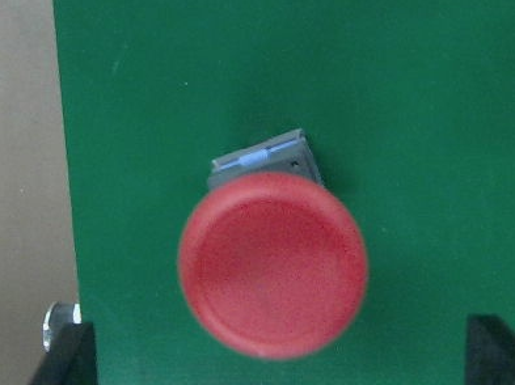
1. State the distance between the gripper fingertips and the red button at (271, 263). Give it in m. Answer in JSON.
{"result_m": 0.022}
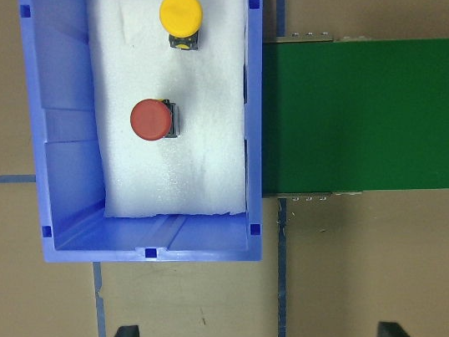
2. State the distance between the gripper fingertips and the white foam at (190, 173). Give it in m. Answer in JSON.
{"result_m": 0.300}
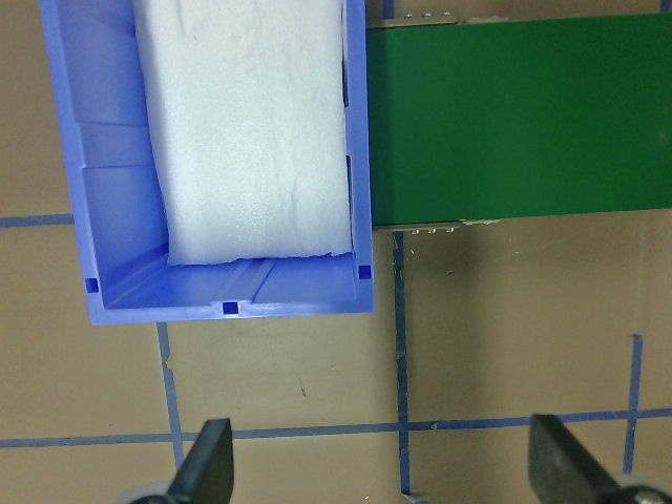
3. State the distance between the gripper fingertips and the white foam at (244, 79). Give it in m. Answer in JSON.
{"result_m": 0.334}
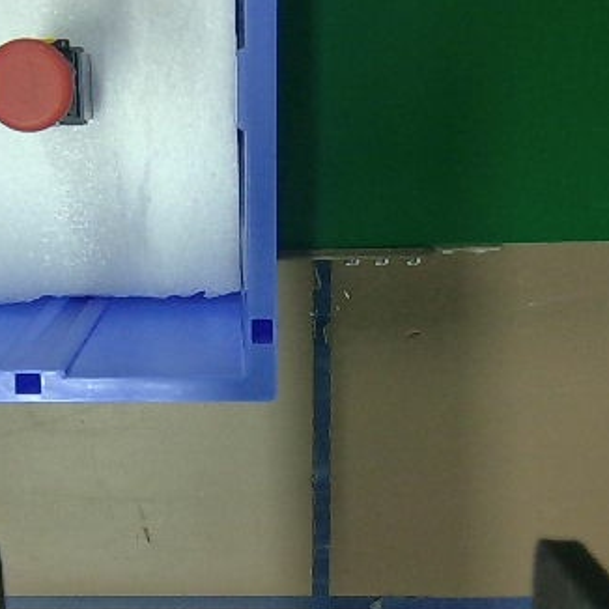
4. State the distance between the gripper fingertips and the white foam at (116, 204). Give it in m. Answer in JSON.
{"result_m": 0.300}
